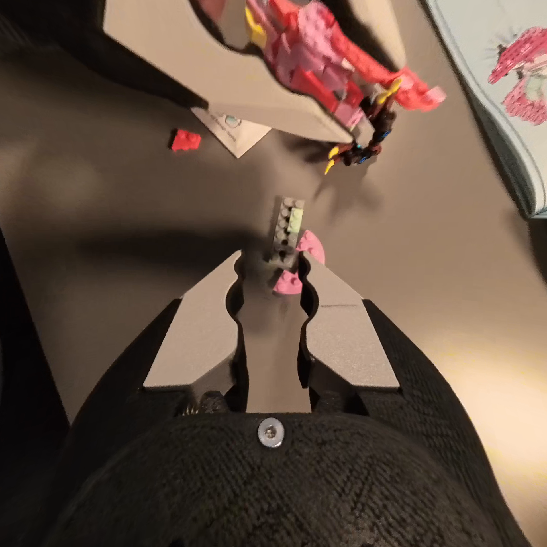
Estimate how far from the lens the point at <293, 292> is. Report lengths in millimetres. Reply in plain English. Looking through the camera, the point at <293, 292> is about 155 millimetres away.
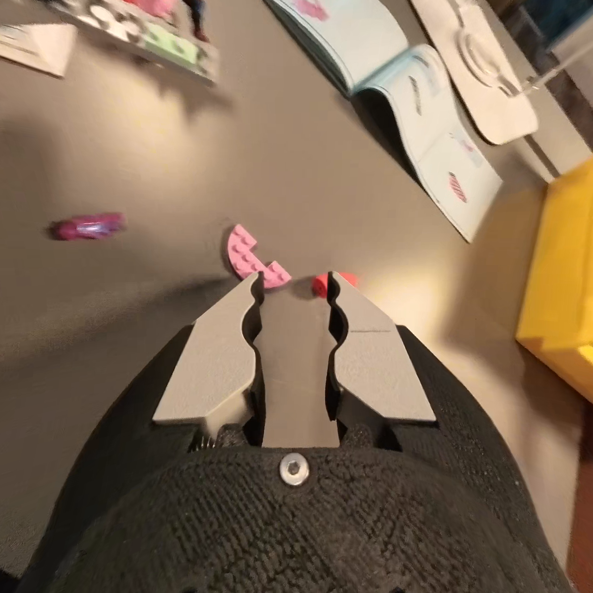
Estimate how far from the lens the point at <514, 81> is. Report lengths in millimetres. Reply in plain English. Looking through the camera, the point at <514, 81> is about 362 millimetres away.
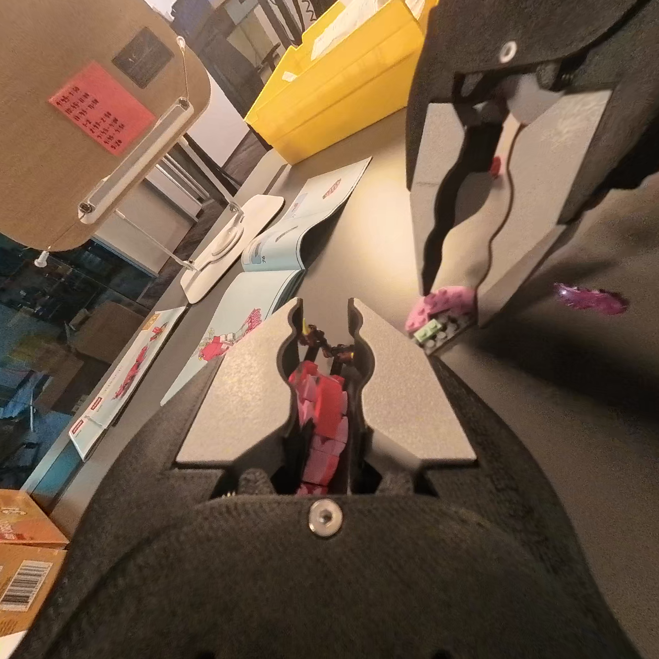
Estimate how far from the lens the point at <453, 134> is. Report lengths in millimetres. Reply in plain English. Looking through the camera, the point at <453, 134> is about 128 millimetres away.
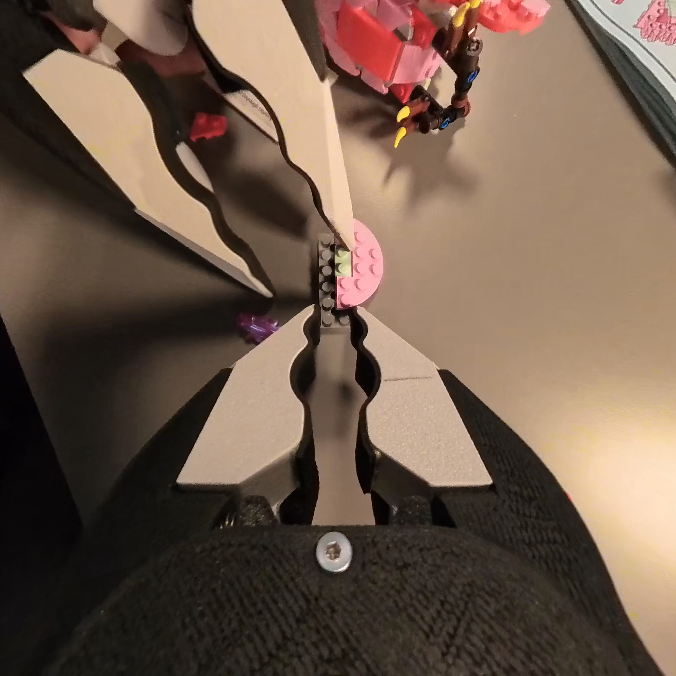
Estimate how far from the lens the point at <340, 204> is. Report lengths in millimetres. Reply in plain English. Looking through the camera, the point at <340, 204> is about 127 millimetres away.
